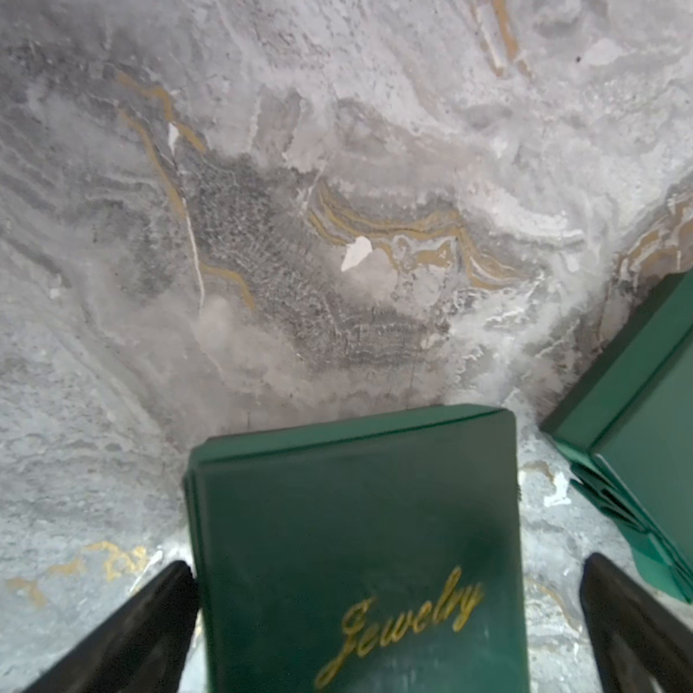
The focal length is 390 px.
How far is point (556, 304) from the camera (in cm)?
14.7
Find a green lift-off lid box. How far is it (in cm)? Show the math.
Location: (357, 532)
Endpoints: (195, 563), (519, 546)
Apparent size = √((519 − 195)² + (563 − 546)²) = 324 px
Real size ≈ 8.1 cm
Distance = focal length × real size / apparent size = 390 × 8.1 / 324 = 9.8 cm
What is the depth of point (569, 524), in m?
0.158
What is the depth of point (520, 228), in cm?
14.1
